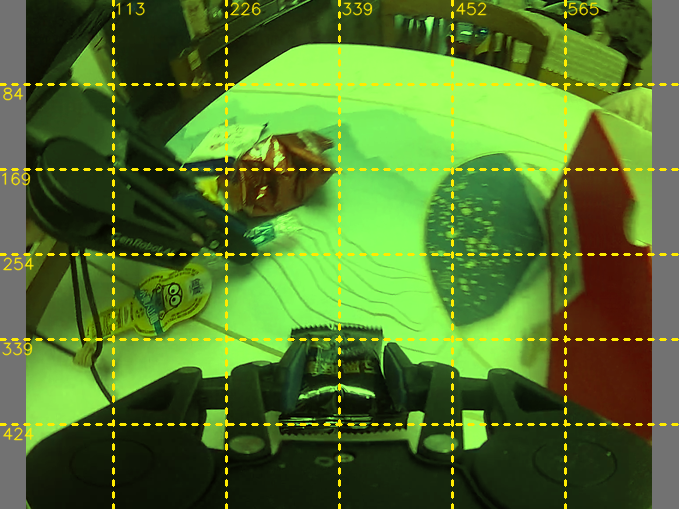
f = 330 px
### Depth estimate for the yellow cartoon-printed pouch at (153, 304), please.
21.3 cm

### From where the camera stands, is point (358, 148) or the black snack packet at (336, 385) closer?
The black snack packet at (336, 385)

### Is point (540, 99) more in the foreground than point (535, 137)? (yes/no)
No

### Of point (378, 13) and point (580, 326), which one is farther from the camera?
Point (378, 13)

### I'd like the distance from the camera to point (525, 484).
3.9 cm

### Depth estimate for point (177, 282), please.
22.2 cm

